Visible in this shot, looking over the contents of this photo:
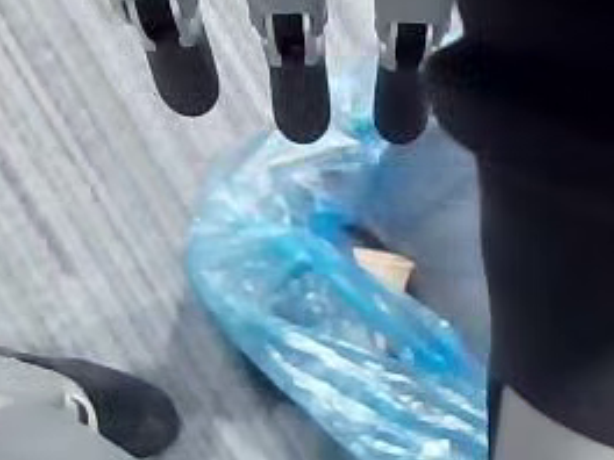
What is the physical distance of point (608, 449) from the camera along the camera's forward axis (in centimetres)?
8.0

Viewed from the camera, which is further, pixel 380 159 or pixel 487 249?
pixel 380 159

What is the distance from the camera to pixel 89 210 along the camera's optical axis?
59.8cm

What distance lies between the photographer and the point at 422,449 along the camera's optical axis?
0.33 m

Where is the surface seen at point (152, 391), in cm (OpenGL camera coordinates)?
(-11.8, -12.7, -58.4)

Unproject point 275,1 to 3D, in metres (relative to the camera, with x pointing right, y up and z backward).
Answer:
(-0.006, 0.049, -0.153)

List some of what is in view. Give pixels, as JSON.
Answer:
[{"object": "bin", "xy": [336, 310]}]

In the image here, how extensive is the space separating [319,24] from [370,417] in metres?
0.21

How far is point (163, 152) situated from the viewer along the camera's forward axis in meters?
0.62

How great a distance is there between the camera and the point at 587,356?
72mm

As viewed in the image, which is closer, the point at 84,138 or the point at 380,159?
the point at 380,159

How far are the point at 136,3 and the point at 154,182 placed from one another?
47.0 cm

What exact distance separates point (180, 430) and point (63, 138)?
0.25 m

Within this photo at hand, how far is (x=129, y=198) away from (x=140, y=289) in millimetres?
74

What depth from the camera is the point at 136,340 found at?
593mm

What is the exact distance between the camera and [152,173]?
61.1 cm

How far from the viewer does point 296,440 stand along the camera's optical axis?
2.008ft
